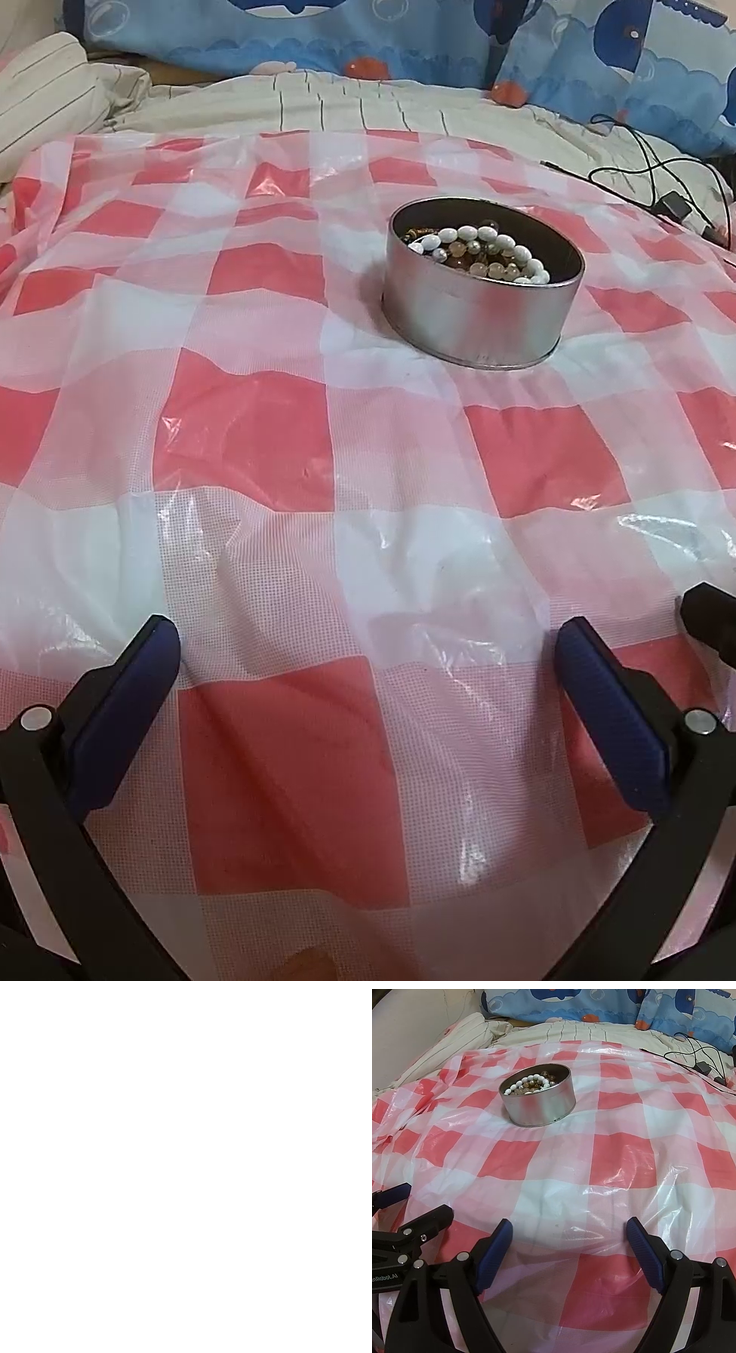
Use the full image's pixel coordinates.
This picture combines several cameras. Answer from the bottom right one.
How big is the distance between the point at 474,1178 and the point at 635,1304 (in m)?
0.174

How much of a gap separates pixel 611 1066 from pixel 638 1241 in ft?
1.020

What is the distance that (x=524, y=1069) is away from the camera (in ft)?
0.763

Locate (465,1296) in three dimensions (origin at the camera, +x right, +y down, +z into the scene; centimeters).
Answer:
(-3.6, 4.8, 4.7)

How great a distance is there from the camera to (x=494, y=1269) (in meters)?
0.078

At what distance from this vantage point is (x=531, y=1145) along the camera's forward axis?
0.182 meters

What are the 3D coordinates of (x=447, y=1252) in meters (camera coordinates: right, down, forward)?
(-0.089, 0.065, 0.110)

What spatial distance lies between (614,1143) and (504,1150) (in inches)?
4.62

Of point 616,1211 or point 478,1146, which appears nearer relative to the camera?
point 616,1211

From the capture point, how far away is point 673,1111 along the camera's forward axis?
0.527 feet

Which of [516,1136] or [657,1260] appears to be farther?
[516,1136]

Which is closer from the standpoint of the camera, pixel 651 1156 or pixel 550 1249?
pixel 550 1249

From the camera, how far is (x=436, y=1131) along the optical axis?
0.196 meters

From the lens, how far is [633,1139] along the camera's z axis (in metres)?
0.147

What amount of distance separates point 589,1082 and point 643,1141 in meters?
0.158

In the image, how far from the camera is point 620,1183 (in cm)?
12.6

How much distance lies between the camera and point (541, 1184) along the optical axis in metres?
0.143
